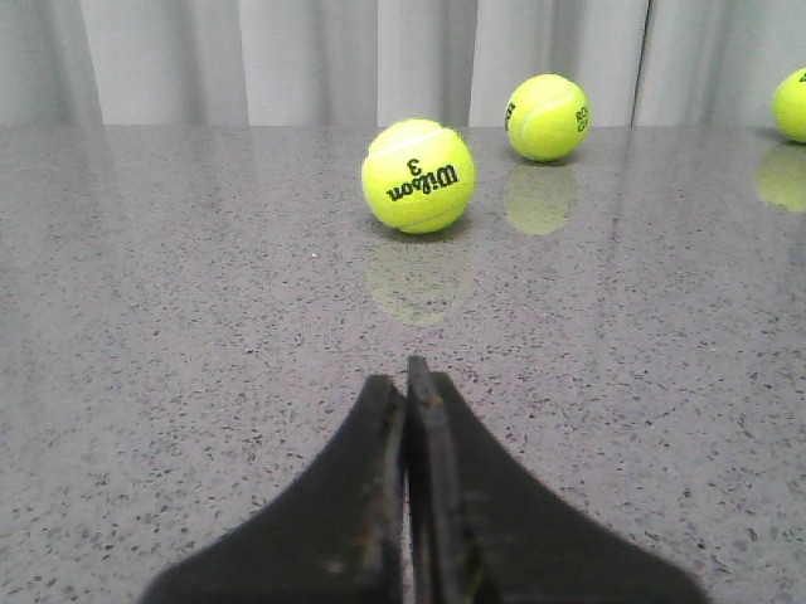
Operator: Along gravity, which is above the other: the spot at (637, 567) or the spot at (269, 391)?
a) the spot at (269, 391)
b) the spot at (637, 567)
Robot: b) the spot at (637, 567)
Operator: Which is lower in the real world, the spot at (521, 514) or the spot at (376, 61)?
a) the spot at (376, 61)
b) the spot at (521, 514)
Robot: a) the spot at (376, 61)
